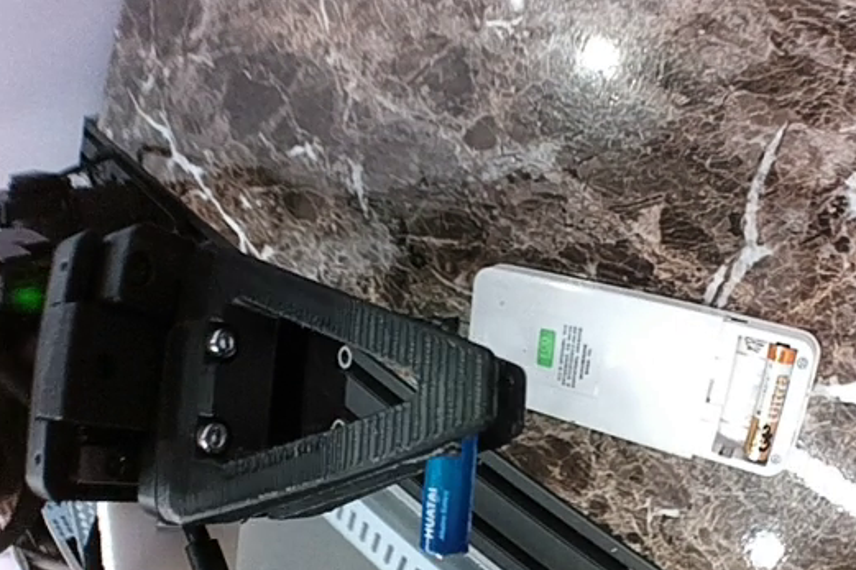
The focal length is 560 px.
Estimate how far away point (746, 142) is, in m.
0.177
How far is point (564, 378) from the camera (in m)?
0.217
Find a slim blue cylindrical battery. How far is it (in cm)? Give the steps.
Pixel: (451, 477)
Opposite edges: (422, 493), (471, 498)
Size in pixels = sqrt((471 - 422)**2 + (498 - 493)**2) = 49 px
Actual size ~ 1.0 cm
Distance = focal length * actual size / size in pixels = 560 * 1.0 / 49 = 11.4 cm
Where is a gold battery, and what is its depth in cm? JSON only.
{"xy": [779, 355], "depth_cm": 17.5}
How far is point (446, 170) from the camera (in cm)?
24.7
